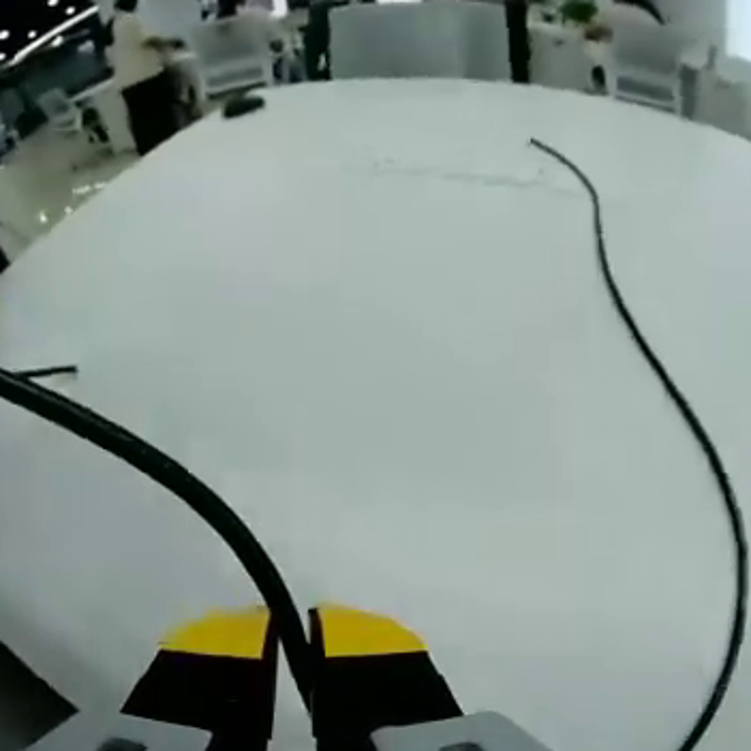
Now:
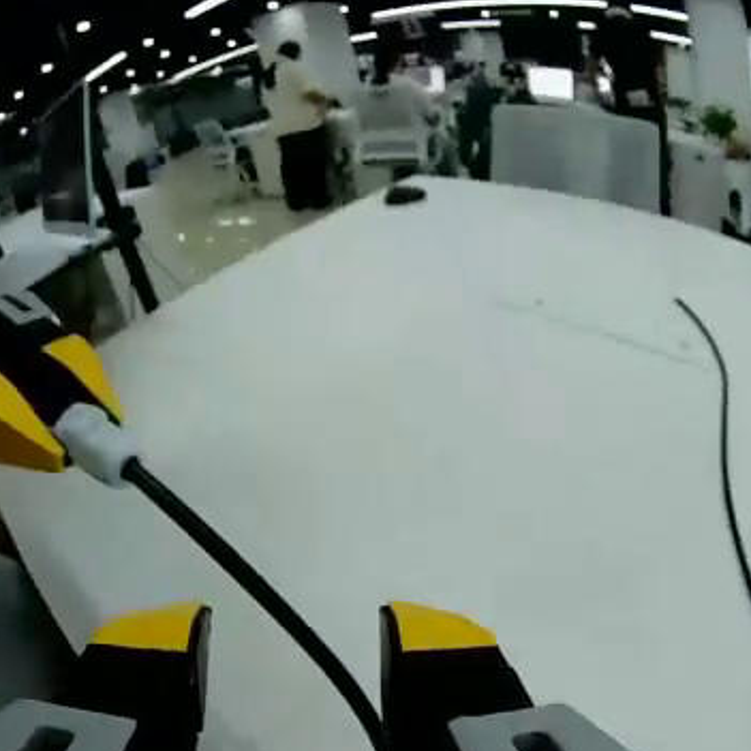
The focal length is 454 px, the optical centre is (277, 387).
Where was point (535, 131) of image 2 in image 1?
[377, 24]
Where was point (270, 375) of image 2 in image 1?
[120, 292]
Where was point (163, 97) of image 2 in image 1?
[6, 79]
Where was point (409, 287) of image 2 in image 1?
[254, 181]
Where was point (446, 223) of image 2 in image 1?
[289, 118]
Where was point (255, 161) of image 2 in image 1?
[103, 120]
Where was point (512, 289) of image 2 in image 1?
[361, 161]
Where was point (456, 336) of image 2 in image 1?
[306, 211]
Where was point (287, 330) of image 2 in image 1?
[134, 248]
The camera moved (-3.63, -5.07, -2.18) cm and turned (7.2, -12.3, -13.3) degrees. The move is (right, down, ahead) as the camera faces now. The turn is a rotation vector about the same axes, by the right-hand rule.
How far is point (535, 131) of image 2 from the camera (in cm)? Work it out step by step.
Same point in image 1: (377, 24)
Lens distortion: too large to triangulate
Depth by eye ≈ 87.2 cm
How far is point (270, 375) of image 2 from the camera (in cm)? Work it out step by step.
Same point in image 1: (120, 292)
Lens distortion: too large to triangulate
Depth by eye ≈ 49.7 cm
